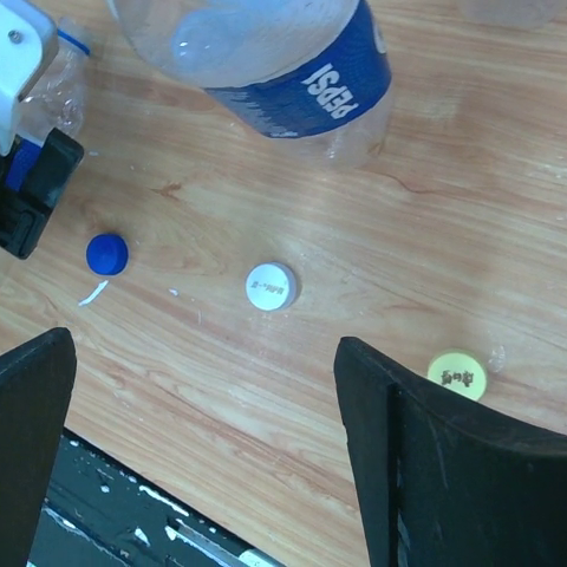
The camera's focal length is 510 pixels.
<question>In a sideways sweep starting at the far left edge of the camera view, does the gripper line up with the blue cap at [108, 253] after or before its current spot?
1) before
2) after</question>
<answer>1</answer>
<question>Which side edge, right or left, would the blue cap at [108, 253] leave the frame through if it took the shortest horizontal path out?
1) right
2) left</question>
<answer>2</answer>
